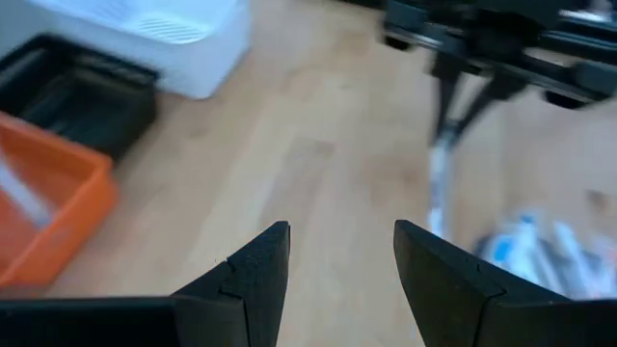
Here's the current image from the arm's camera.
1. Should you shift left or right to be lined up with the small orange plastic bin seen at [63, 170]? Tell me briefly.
The small orange plastic bin? left.
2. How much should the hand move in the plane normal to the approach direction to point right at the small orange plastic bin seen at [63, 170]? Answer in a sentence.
The gripper should go 244 mm left and 38 mm down.
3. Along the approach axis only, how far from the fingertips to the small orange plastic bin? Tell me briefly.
Close to 178 mm.
